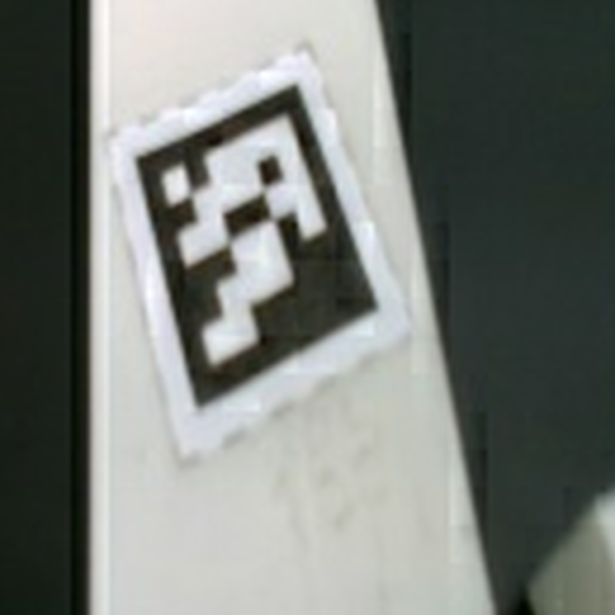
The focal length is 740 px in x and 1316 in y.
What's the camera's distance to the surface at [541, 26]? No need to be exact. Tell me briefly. Depth: 0.28 m.
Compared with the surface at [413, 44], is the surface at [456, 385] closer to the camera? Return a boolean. true
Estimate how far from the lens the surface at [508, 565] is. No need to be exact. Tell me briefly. Depth: 0.20 m.
